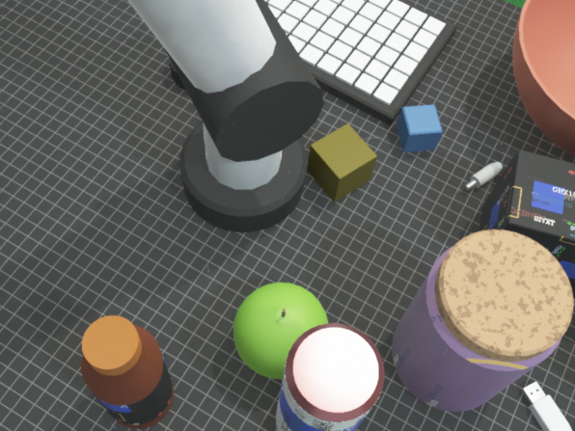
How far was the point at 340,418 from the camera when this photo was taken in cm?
35.0

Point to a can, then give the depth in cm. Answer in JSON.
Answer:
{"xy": [327, 387], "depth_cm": 35.5}

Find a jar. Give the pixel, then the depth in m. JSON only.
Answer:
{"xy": [481, 320], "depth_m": 0.377}

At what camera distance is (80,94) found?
1.957 feet

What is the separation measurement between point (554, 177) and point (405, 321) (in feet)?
0.49

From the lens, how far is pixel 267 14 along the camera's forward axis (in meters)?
0.44

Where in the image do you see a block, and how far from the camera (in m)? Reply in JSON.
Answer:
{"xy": [341, 162], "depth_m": 0.534}

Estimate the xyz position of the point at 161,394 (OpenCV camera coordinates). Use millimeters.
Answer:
(-79, 113, 433)

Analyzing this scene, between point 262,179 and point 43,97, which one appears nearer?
point 262,179

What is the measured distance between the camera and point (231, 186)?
520 mm

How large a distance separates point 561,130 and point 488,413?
0.725 feet

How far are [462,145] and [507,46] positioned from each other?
0.13 metres

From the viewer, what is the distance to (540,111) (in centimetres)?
53.4

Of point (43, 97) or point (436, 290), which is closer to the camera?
point (436, 290)

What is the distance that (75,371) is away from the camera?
0.48 metres

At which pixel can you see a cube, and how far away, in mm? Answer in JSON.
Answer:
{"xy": [419, 128], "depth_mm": 564}

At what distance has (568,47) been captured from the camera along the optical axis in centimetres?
63.1

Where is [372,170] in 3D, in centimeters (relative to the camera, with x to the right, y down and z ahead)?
(6.9, -3.7, 55.7)

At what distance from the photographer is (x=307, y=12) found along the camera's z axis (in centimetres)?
63.7

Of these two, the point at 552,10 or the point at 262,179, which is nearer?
the point at 262,179

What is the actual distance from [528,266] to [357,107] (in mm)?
255
